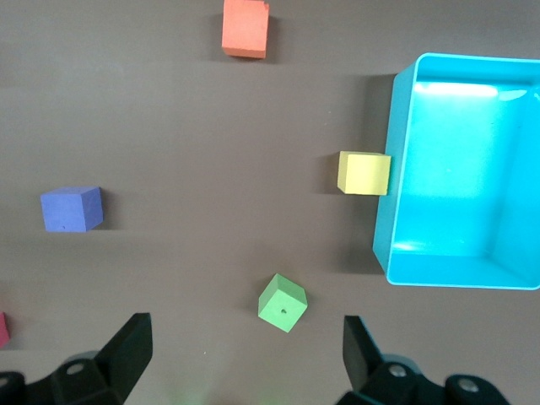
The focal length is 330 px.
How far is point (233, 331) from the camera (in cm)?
61.7
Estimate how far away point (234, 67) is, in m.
0.50
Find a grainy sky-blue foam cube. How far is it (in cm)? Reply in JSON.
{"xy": [72, 208], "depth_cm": 49.4}
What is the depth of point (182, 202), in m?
0.56
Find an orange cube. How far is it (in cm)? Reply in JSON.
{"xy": [245, 16], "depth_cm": 43.5}
